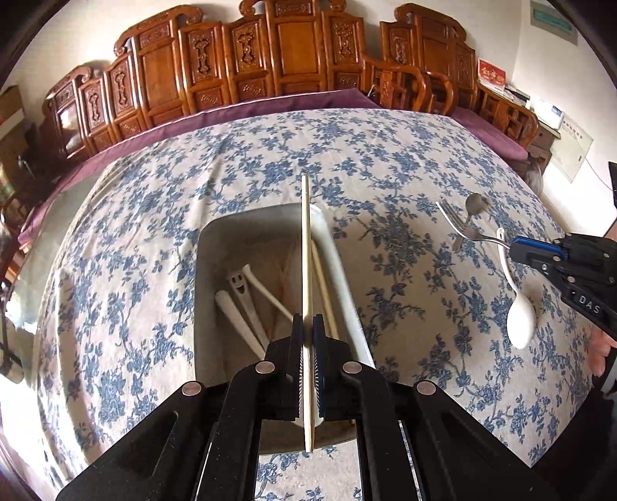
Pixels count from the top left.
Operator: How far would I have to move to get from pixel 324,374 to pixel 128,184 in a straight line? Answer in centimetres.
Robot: 53.6
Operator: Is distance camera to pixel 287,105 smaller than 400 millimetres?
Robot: no
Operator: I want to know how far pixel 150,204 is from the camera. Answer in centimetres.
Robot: 32.9
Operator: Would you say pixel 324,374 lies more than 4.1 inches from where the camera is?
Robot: no
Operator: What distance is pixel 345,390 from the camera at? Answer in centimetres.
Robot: 6.7
